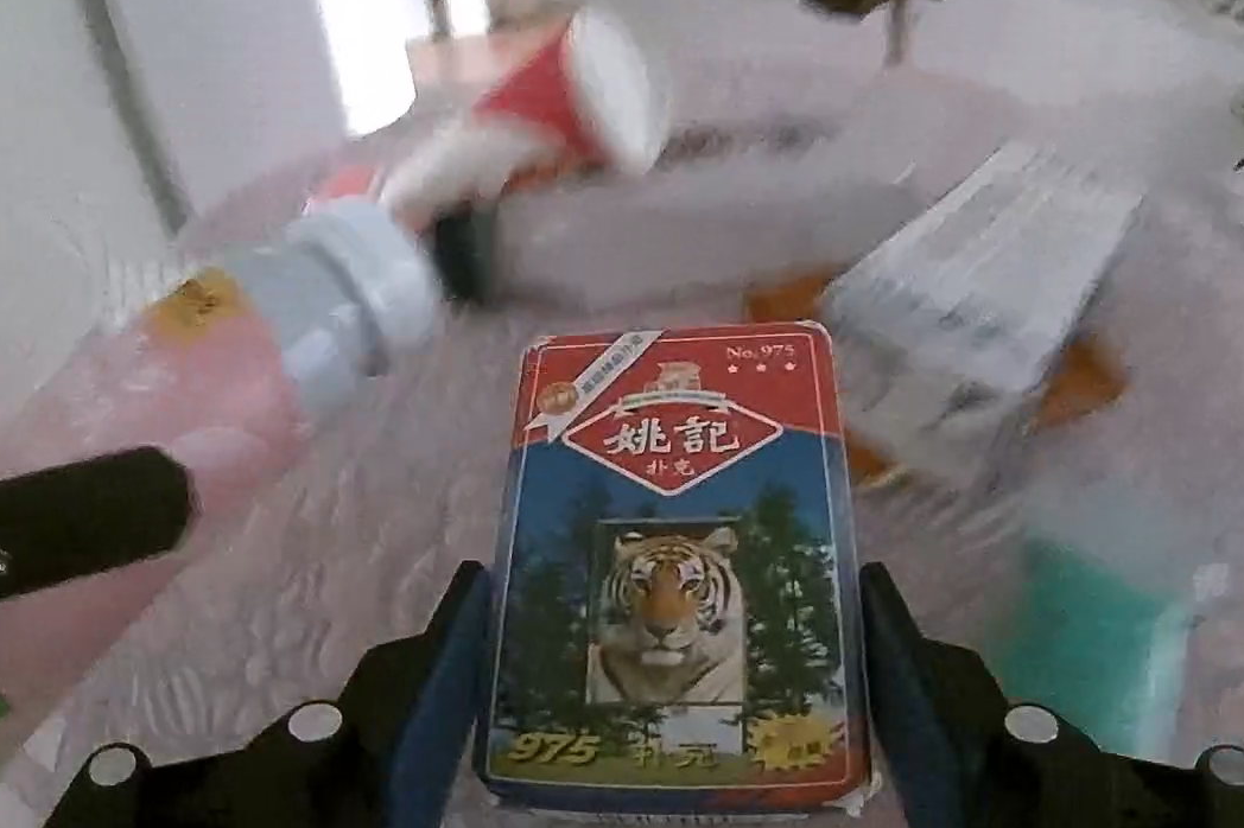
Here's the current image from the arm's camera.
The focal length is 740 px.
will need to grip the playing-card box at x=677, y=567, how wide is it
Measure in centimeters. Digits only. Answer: 5.6
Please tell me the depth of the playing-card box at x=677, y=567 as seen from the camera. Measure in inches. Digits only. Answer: 4.3
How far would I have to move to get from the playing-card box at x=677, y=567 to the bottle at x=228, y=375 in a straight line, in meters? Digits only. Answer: 0.093
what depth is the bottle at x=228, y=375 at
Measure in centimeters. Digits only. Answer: 12.3
